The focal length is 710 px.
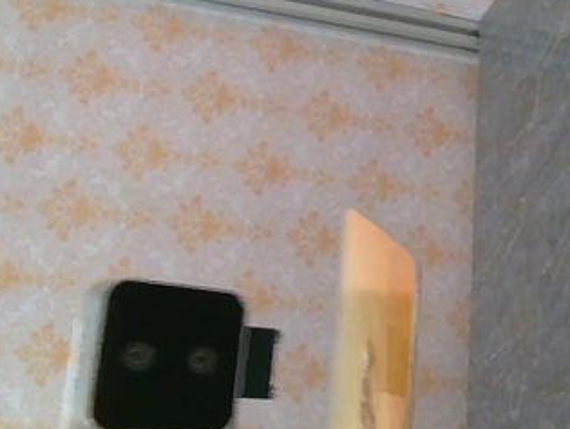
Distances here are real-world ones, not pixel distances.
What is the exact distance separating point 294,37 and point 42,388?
449 mm

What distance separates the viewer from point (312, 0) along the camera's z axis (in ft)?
2.612

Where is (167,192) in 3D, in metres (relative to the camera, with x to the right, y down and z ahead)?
(-0.119, -0.022, 0.765)

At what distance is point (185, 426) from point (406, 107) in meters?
0.653

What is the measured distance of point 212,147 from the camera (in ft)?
2.559

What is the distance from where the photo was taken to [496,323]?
2.029 ft

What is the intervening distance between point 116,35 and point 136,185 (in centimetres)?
16.6

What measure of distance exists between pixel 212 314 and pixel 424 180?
2.003 feet

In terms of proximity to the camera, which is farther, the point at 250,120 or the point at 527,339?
the point at 250,120

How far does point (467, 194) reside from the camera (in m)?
0.798

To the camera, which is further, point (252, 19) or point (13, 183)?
point (252, 19)

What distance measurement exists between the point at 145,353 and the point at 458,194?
0.637m

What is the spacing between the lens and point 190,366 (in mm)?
210

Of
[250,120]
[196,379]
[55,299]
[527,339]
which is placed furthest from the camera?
[250,120]

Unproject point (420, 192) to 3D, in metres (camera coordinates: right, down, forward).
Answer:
(0.154, -0.025, 0.790)

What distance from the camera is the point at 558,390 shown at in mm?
489

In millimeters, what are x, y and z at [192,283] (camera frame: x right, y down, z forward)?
(-92, 71, 747)

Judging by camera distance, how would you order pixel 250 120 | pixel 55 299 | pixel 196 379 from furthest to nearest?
pixel 250 120
pixel 55 299
pixel 196 379

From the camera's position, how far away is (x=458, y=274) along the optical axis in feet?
2.530

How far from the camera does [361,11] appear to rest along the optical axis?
31.50 inches

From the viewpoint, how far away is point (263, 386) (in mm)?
219

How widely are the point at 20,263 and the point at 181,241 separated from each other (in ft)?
0.499

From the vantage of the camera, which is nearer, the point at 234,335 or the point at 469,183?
the point at 234,335
